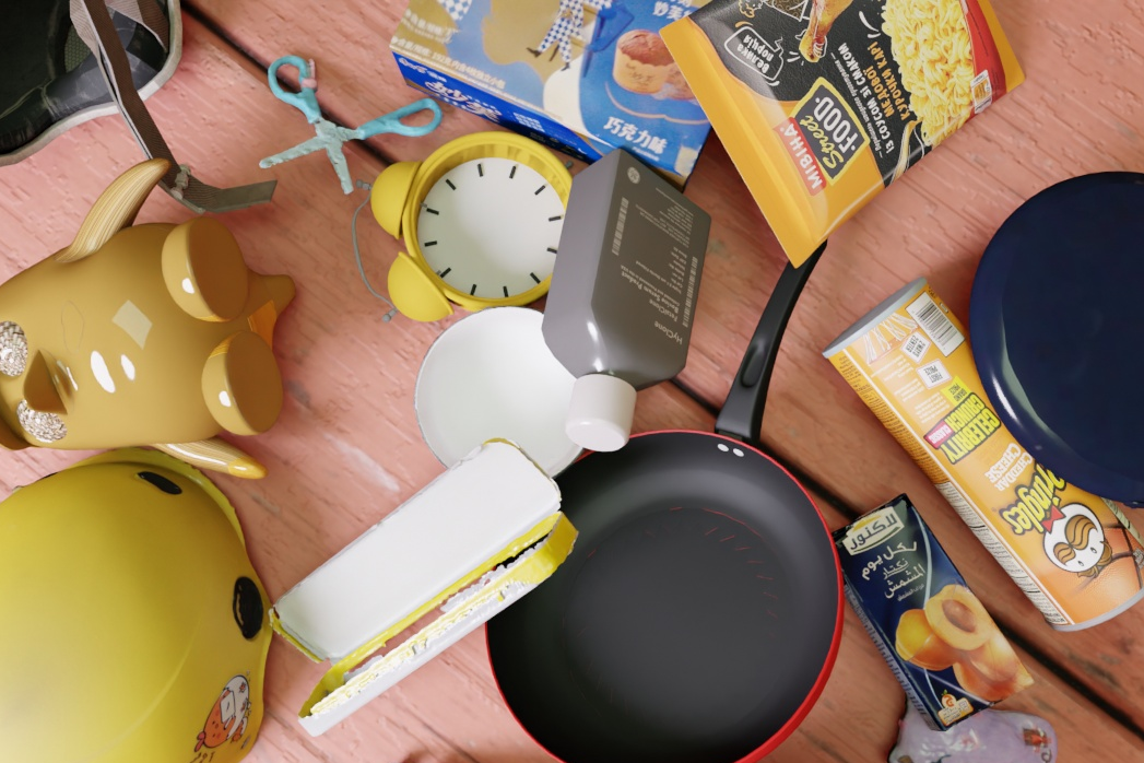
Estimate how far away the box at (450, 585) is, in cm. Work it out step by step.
Opposite edges: (300, 721), (573, 526)
Real span parallel to the image plane ~ 19.8 cm
Span in pixels = sqrt((573 - 300)**2 + (721 - 526)**2) = 335 px
Focal length ~ 1000 px
Distance from the camera = focal length * real span / span in pixels = 1000 * 19.8 / 335 = 59.1 cm
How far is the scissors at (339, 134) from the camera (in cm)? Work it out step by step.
Opposite edges: (267, 69), (440, 124)
Real span parallel to the image plane ~ 11.8 cm
Span in pixels = sqrt((440 - 267)**2 + (124 - 69)**2) = 182 px
Distance from the camera = focal length * real span / span in pixels = 1000 * 11.8 / 182 = 64.8 cm
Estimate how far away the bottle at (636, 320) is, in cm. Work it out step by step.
Opposite edges: (649, 168), (592, 451)
Real span parallel to the image plane ~ 17.1 cm
Span in pixels = sqrt((649 - 592)**2 + (451 - 168)**2) = 289 px
Distance from the camera = focal length * real span / span in pixels = 1000 * 17.1 / 289 = 59.2 cm
